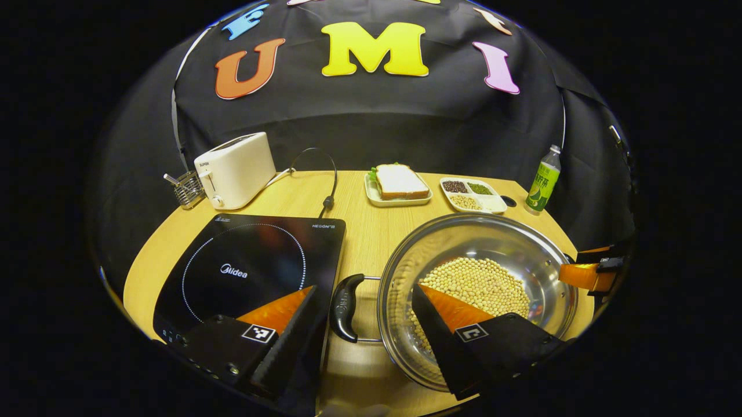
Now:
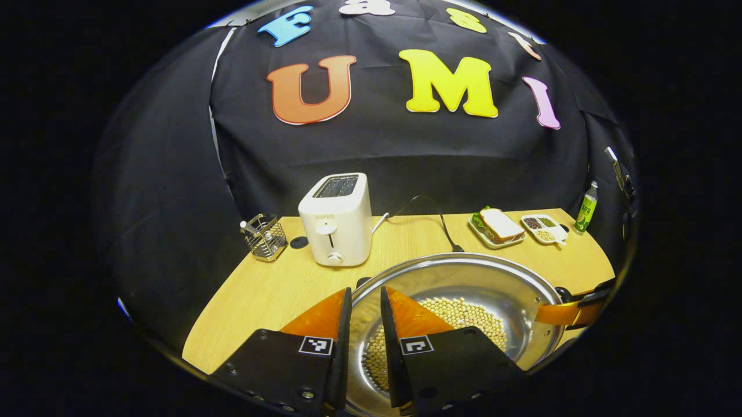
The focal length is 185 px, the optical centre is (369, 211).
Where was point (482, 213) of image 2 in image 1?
[379, 167]
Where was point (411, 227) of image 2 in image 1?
[306, 180]
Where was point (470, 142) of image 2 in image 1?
[389, 100]
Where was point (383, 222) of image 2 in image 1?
[285, 176]
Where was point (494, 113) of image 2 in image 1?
[423, 72]
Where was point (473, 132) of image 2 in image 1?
[395, 90]
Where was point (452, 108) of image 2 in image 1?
[370, 68]
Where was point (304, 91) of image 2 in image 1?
[239, 72]
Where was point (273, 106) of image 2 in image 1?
[215, 87]
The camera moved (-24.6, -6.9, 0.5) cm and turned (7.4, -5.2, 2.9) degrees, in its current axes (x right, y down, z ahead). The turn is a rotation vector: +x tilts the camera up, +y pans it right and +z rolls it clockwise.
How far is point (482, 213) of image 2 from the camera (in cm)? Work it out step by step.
Same point in image 1: (379, 167)
Lens distortion: too large to triangulate
Depth ≈ 43.7 cm
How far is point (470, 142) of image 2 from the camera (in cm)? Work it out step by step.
Same point in image 1: (389, 100)
Lens distortion: too large to triangulate
Depth ≈ 50.2 cm
